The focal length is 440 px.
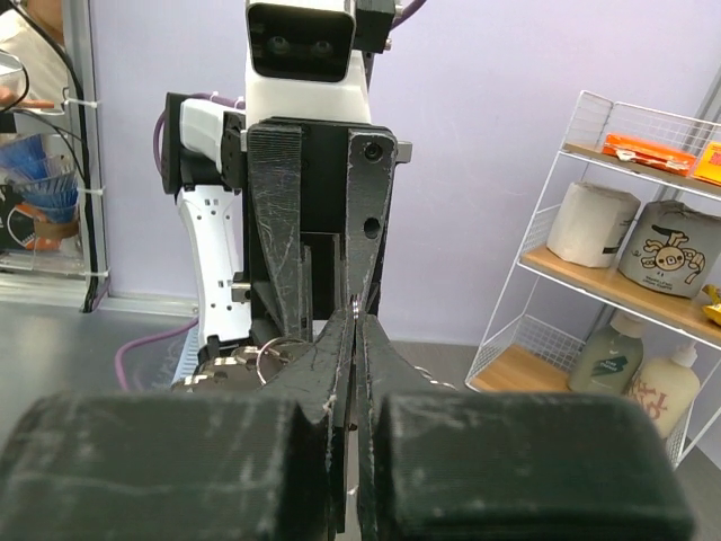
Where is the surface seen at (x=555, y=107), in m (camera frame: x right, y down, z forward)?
(0.323, -0.271, 0.729)

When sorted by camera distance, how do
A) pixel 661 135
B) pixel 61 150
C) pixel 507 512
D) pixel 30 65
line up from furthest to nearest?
pixel 661 135, pixel 61 150, pixel 30 65, pixel 507 512

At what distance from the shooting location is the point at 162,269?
2.520 feet

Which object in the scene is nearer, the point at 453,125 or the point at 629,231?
the point at 629,231

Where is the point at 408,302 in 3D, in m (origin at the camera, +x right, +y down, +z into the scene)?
(0.091, 0.064, 0.870)

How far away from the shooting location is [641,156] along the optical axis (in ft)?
1.73

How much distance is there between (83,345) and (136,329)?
0.08m

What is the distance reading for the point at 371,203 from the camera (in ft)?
0.62

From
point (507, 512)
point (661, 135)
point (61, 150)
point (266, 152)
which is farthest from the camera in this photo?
point (661, 135)

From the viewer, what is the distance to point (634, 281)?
2.076 feet

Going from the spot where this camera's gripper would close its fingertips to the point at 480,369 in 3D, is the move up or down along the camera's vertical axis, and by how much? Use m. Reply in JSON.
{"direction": "down", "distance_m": 0.156}

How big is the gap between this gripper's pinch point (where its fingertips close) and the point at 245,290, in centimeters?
10.0

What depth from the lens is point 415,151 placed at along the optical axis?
29.04 inches

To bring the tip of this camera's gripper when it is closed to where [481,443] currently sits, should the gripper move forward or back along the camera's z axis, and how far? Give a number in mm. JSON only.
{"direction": "back", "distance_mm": 117}

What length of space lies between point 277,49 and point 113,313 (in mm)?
692

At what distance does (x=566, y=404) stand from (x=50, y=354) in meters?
0.76

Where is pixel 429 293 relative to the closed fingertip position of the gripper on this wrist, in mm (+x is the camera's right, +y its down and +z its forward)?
(136, 28, 718)

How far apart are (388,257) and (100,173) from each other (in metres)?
0.50

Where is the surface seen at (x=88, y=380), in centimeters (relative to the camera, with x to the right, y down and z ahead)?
(-37.2, 15.0, 59.5)

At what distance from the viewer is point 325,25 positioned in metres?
0.17

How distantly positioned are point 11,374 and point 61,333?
0.325 feet

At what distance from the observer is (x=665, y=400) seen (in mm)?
664

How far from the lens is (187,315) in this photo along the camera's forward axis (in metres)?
0.77

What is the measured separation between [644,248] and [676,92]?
32.6 cm

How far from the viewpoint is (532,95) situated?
716 millimetres

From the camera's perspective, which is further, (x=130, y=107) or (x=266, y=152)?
(x=130, y=107)

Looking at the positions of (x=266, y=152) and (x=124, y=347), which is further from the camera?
(x=124, y=347)
